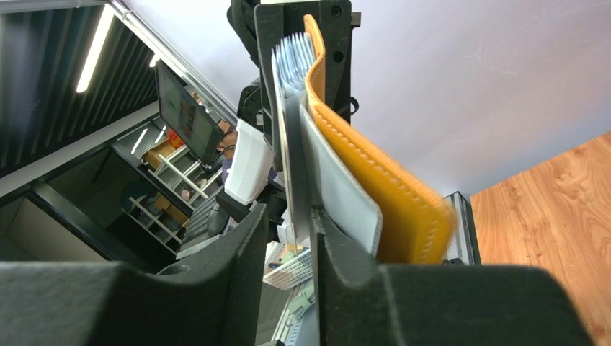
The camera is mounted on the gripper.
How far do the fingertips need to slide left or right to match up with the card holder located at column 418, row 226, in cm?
Right: 3.7 cm
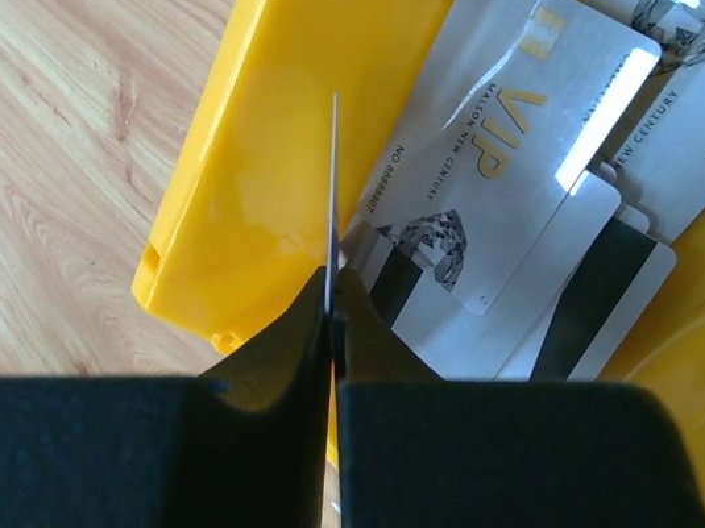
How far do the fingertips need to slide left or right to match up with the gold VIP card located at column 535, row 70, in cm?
Right: 5.1 cm
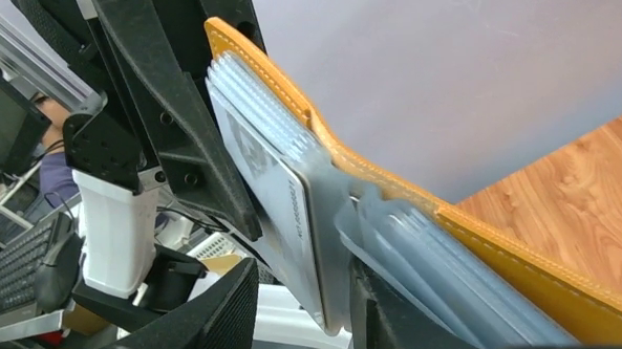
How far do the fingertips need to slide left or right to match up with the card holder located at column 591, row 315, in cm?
Right: 6.4 cm
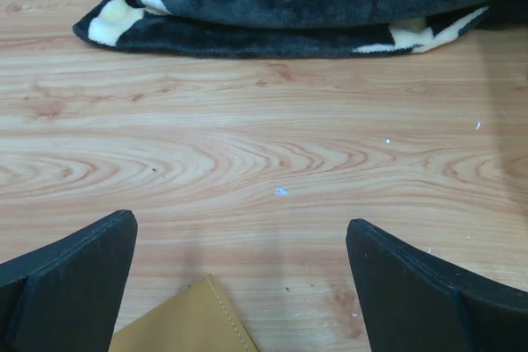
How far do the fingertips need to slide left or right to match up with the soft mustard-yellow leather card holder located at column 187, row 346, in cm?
Left: 2.3 cm
